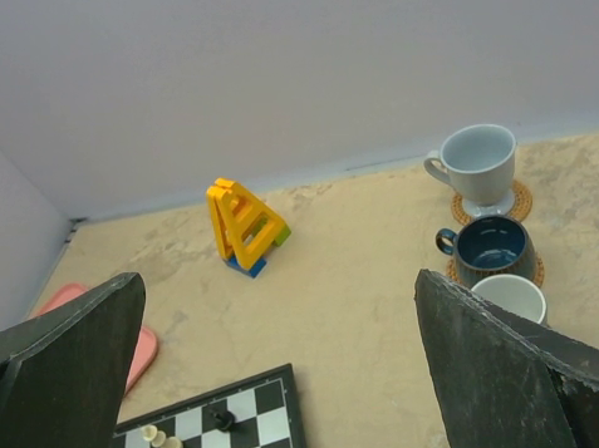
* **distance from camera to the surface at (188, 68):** 29.3 inches
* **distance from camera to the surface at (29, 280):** 38.1 inches
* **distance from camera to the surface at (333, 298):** 26.0 inches
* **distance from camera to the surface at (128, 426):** 24.2 inches
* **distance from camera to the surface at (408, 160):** 31.1 inches
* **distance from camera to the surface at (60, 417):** 3.7 inches
